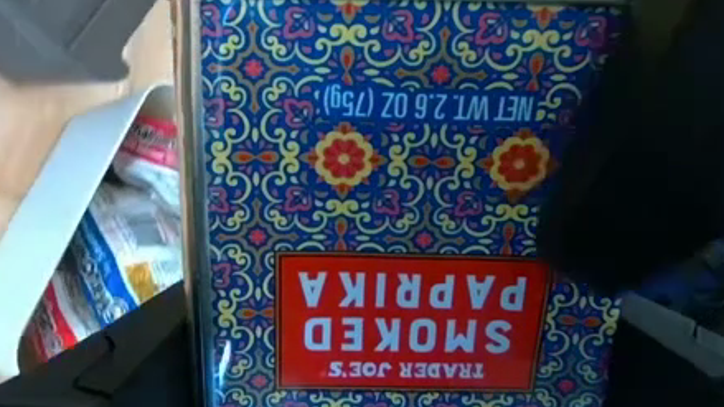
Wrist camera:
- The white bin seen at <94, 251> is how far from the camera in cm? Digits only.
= 30.5
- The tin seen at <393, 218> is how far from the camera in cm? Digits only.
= 6.8
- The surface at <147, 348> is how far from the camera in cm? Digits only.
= 6.8
